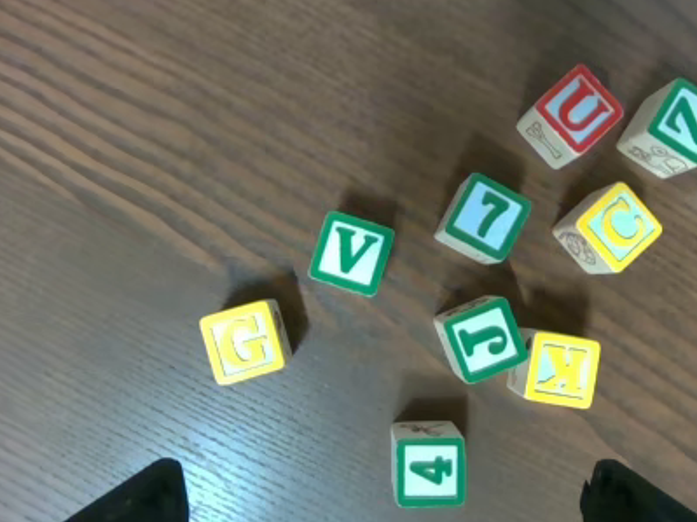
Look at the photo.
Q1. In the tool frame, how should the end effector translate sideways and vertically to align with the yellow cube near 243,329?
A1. Left by 5.8cm and down by 4.8cm.

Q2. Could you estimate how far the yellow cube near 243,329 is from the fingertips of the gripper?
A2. 15.7cm.

